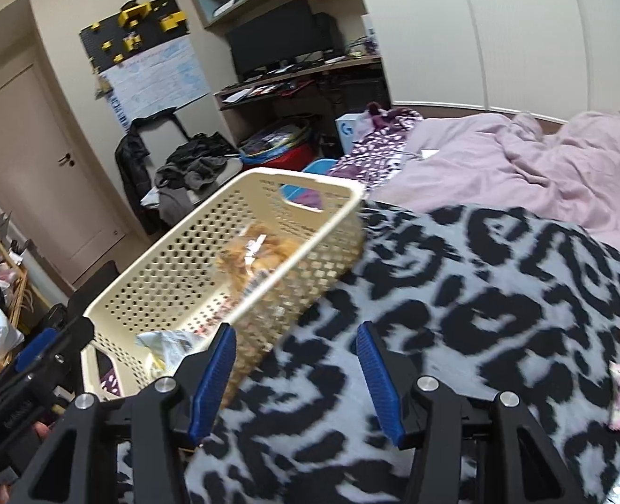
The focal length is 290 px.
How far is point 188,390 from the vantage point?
74 millimetres

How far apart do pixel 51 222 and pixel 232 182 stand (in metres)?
2.729

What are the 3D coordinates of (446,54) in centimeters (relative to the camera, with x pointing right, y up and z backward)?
(55.0, 77.7, -84.8)

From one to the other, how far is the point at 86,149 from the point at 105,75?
1.923 feet

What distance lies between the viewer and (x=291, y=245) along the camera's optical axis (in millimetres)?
298

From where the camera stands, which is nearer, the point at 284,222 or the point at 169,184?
the point at 284,222

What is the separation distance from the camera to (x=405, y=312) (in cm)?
19.1

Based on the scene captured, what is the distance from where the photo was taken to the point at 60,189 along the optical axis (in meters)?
1.841

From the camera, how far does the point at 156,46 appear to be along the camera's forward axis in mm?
1481

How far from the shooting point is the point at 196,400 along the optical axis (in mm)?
70

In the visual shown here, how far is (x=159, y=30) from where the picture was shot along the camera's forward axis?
1.439 m

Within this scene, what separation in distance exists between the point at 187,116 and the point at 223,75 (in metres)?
0.483

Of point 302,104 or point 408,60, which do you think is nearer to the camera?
point 408,60

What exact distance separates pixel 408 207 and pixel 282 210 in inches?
11.43

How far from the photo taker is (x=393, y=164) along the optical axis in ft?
2.965

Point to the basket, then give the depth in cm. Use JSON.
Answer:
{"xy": [185, 268], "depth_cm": 33.2}

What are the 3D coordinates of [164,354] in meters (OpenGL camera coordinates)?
(-0.131, -0.092, -0.225)

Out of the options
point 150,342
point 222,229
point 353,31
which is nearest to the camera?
point 150,342

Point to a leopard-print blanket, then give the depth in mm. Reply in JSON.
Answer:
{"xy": [462, 301], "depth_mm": 188}

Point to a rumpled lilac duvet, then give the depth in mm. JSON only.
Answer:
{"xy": [533, 165], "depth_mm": 488}
